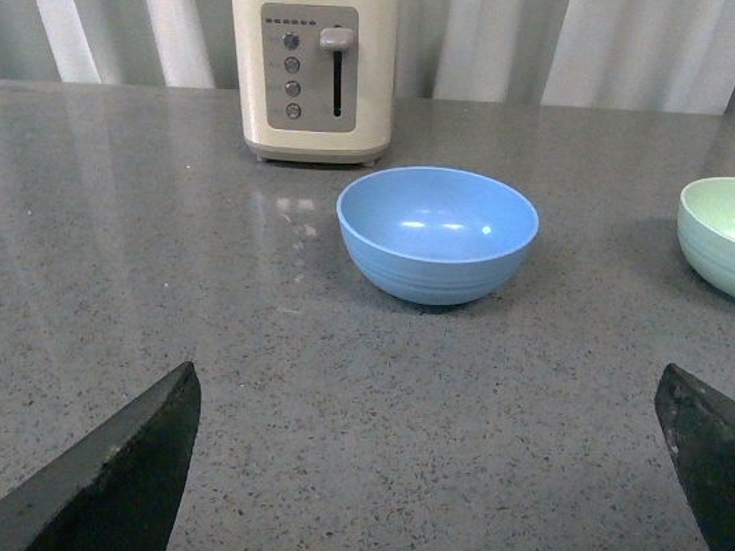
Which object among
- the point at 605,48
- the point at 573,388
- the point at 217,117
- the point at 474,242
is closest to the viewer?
the point at 573,388

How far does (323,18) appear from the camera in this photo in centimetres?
46.6

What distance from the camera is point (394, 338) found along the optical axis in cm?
34.2

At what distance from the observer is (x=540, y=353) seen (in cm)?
33.3

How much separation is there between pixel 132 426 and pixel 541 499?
0.220 meters

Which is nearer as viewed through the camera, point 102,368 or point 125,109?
point 102,368

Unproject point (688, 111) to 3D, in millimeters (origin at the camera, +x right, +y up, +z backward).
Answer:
(462, 235, -774)

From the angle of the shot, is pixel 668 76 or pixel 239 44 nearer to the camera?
pixel 239 44

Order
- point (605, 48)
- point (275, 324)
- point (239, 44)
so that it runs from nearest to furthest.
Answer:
point (275, 324) < point (239, 44) < point (605, 48)

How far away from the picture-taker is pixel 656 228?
0.472 m

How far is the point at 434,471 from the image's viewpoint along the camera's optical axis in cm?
26.1

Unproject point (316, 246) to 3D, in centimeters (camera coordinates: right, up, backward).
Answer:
(-4.0, 2.3, -43.2)

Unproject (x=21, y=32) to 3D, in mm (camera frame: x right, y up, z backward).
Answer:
(-497, 349, -778)

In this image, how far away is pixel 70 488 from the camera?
0.223 feet

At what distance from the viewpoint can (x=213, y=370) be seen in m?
0.314

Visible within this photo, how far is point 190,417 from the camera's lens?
0.096 m

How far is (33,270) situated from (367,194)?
0.247 m

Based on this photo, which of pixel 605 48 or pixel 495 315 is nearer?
pixel 495 315

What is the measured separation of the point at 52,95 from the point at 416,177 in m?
0.590

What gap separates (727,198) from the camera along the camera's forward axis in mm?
427

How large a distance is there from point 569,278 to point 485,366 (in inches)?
4.95

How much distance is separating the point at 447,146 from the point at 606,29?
0.308 m

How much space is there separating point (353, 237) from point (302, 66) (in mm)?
228
